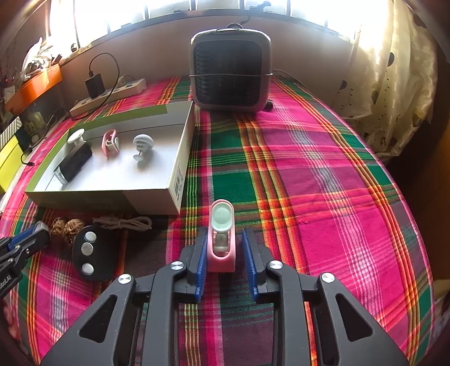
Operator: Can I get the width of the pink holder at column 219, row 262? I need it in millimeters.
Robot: 17
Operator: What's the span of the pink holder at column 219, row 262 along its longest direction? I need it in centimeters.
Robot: 5.0
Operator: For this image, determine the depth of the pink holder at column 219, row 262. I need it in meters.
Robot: 0.101
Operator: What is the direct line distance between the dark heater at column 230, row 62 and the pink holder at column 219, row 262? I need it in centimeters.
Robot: 22.6
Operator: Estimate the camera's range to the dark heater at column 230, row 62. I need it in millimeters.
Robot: 183
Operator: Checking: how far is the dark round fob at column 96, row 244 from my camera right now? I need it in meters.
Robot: 0.101
